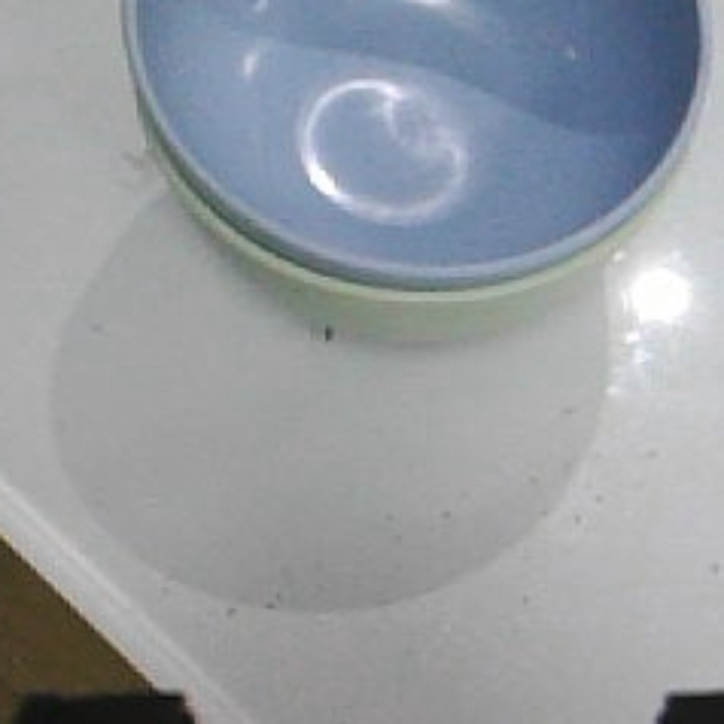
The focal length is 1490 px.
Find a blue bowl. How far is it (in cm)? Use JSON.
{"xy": [418, 28], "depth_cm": 40.6}
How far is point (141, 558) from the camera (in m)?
0.36
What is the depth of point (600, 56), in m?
0.38
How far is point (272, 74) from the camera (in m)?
0.40
